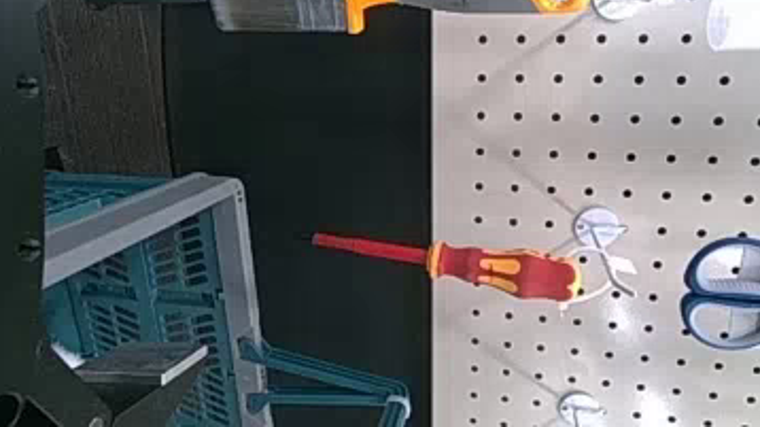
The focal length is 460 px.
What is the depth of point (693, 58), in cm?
32.8
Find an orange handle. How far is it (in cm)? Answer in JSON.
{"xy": [529, 275], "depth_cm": 29.6}
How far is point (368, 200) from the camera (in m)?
0.422
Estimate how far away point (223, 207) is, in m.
0.299
